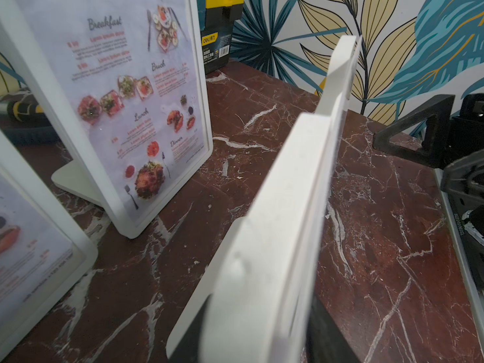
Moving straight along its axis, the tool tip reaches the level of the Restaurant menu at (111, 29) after 5.0 inches.
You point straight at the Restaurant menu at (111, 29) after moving 4.3 inches left and 4.1 inches up.
